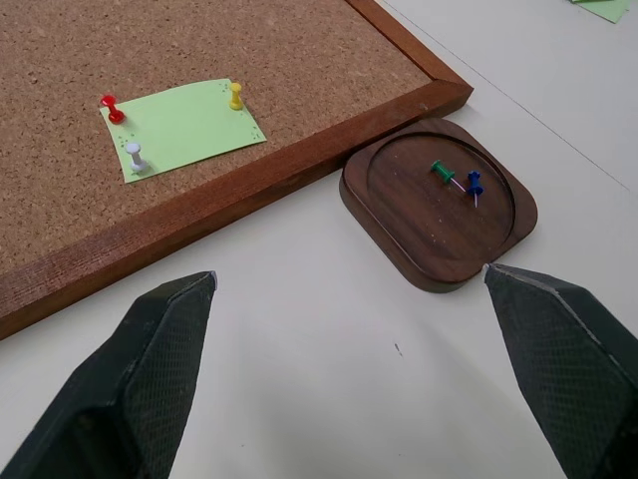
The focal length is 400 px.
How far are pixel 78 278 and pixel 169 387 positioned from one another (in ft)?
0.351

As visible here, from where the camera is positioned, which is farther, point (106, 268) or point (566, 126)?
point (566, 126)

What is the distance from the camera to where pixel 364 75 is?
0.241m

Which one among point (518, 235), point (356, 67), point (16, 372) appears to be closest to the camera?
point (16, 372)

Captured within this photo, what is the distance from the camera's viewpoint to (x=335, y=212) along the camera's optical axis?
0.659ft

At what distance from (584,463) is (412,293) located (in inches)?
4.73

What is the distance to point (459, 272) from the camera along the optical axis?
0.181 meters

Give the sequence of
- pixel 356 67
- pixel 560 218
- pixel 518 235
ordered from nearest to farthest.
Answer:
pixel 518 235, pixel 560 218, pixel 356 67

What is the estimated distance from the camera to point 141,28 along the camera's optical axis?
0.237m

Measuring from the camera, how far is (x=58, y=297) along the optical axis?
15.6 centimetres

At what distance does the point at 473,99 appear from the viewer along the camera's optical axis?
0.256m

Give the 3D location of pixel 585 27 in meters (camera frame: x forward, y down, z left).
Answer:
(0.317, -0.175, -0.223)

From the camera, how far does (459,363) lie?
0.171m

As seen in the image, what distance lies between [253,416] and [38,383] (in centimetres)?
8.2

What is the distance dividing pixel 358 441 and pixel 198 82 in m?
0.199

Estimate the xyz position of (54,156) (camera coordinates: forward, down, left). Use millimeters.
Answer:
(186, -41, 124)

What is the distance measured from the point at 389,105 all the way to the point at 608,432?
0.198 m

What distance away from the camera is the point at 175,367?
3.01 inches

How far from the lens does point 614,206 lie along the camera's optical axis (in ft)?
0.744

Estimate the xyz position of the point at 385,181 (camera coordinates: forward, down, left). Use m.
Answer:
(0.200, -0.031, -0.037)

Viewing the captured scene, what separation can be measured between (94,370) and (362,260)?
0.142 m

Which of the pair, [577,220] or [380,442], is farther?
[577,220]

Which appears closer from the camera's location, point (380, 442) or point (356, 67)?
point (380, 442)
